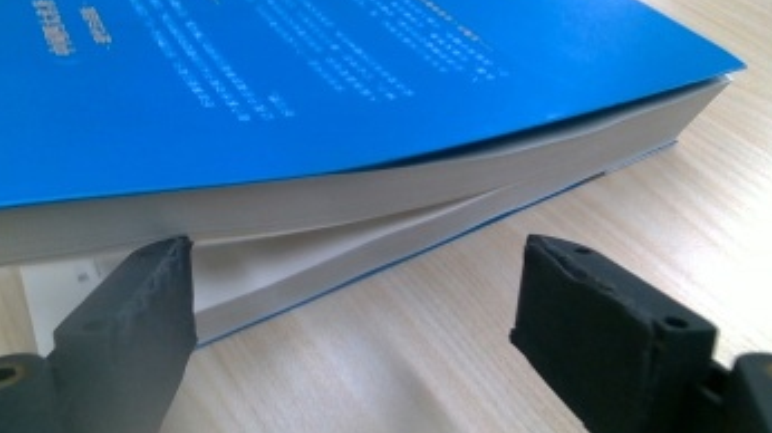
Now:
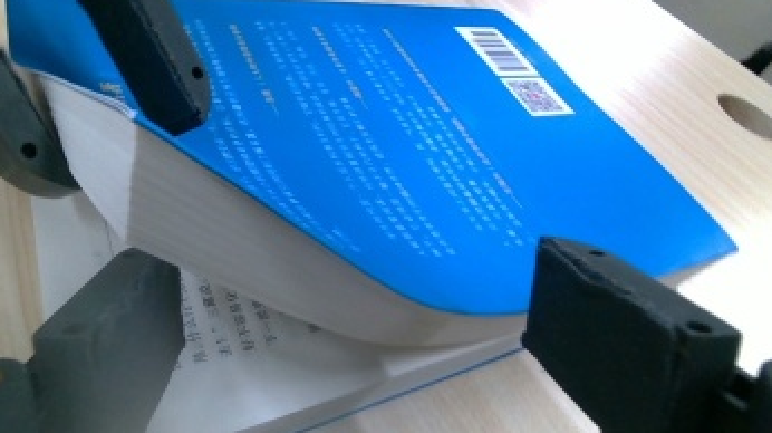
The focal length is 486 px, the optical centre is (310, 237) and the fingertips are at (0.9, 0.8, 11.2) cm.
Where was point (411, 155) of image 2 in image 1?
[365, 20]
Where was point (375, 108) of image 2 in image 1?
out of view
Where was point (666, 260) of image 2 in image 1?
[659, 85]
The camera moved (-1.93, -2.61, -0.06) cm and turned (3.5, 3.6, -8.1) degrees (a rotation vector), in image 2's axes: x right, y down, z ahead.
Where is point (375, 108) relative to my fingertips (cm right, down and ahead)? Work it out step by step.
In image 1: out of view, so can't triangulate
Depth by eye ≈ 18.8 cm
Right of the camera = (x − centre x) × depth / focal length = (375 − 310) × 18.8 / 486 = 2.5 cm
Down from the camera = (y − centre y) × depth / focal length = (108 − 237) × 18.8 / 486 = -5.0 cm
Offset = (right, down, depth) − fingertips = (2.5, -5.0, 18.8) − (0.9, 0.8, 11.2) = (1.6, -5.8, 7.6) cm
Between the fingers? no
